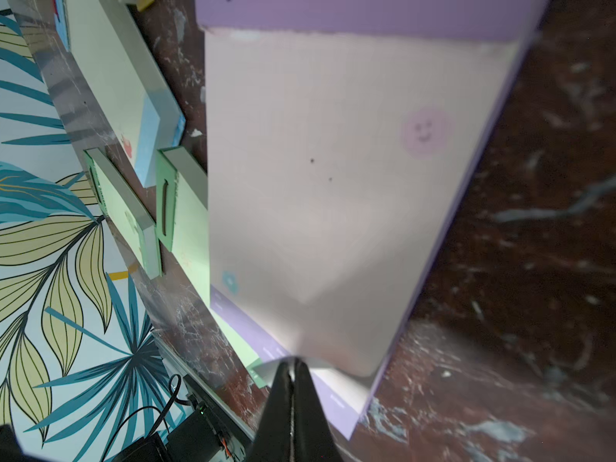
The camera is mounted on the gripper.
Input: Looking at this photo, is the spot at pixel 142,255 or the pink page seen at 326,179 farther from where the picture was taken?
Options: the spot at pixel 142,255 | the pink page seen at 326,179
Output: the spot at pixel 142,255
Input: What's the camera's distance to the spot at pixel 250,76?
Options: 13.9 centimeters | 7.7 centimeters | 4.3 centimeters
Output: 7.7 centimeters
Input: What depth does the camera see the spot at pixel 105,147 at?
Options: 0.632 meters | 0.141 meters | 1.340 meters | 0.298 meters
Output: 0.298 meters
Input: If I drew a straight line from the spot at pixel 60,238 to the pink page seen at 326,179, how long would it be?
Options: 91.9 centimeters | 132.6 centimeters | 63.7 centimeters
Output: 63.7 centimeters
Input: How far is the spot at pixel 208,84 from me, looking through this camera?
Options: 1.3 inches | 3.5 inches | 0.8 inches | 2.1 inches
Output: 3.5 inches
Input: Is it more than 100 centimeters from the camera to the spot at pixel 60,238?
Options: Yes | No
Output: No
